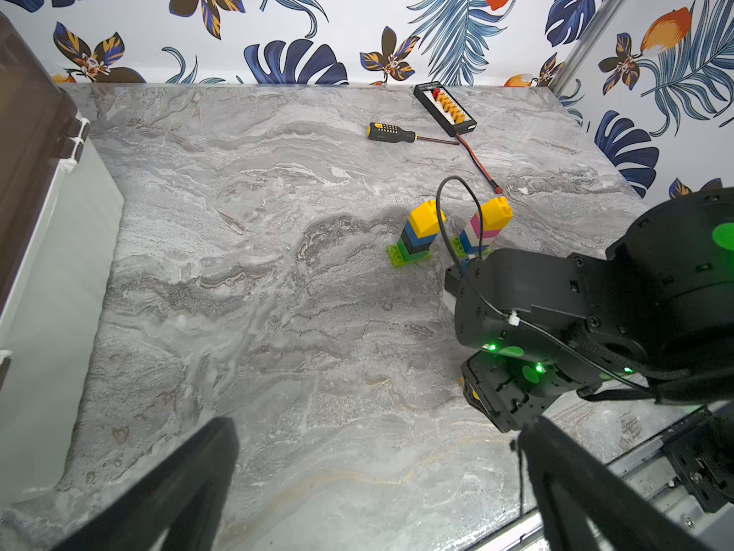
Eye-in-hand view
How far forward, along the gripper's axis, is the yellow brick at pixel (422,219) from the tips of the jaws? 12.3 inches
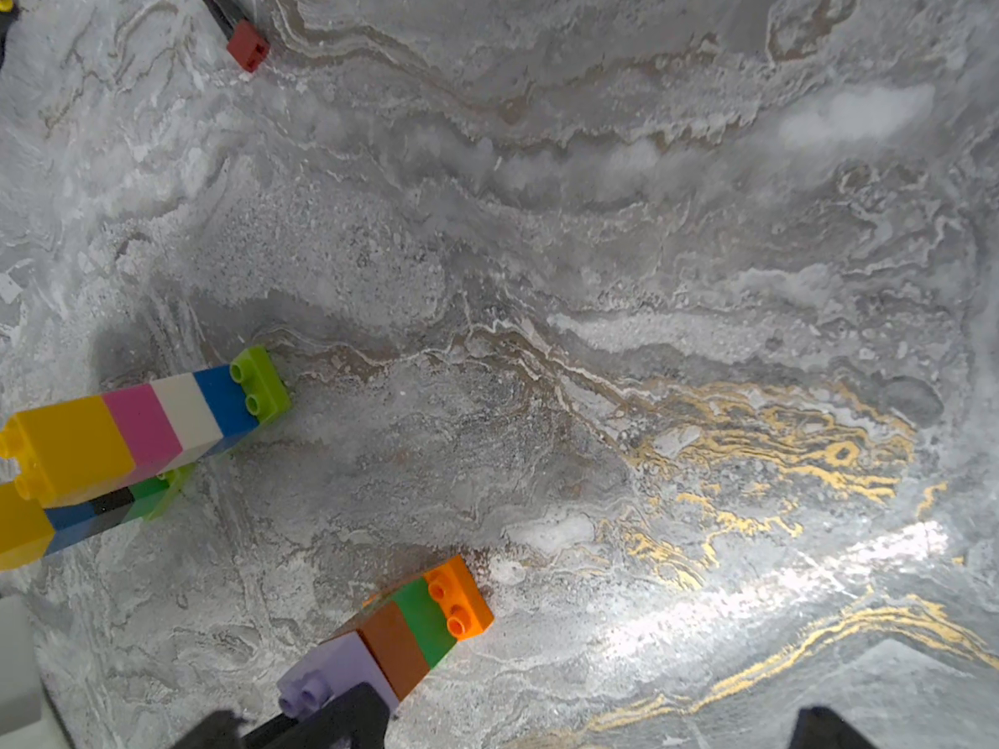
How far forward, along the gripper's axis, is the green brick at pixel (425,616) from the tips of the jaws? 4.4 inches
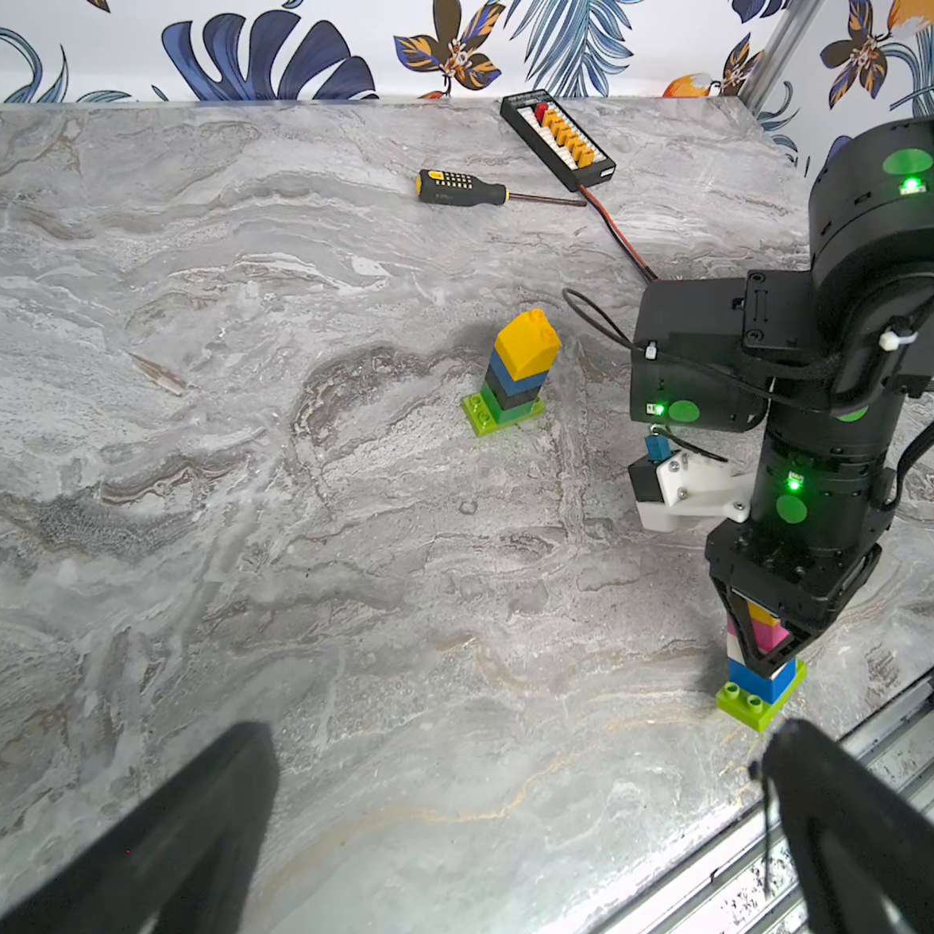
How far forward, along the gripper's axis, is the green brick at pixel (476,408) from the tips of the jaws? 13.2 inches
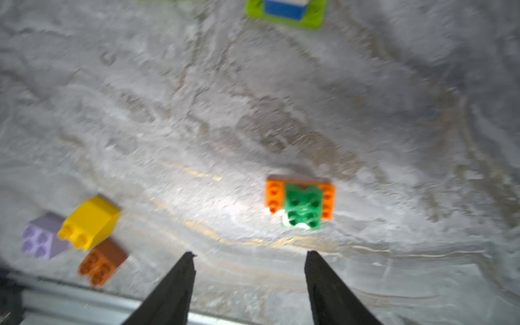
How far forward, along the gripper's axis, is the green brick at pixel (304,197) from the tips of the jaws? 2.3 inches
